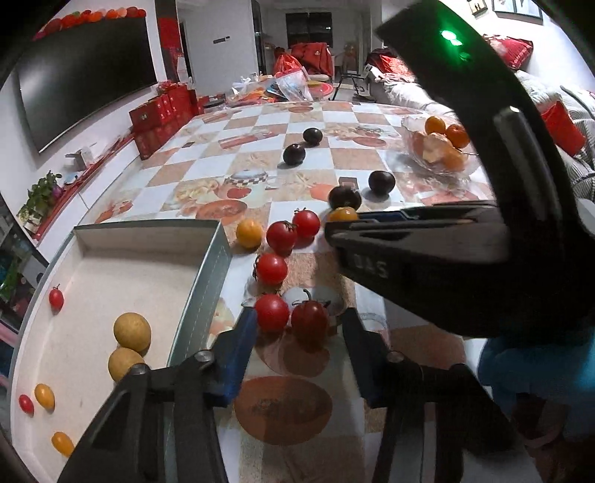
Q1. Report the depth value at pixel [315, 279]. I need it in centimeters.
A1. ~15.7 centimeters

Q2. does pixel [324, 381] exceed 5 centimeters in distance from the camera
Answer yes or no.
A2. yes

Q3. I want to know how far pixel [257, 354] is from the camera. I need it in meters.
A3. ~0.124 meters

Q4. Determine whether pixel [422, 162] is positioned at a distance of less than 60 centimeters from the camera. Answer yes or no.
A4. yes

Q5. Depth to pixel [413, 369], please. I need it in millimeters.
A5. ~63 millimeters

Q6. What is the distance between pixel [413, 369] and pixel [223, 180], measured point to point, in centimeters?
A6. ~25.9 centimeters

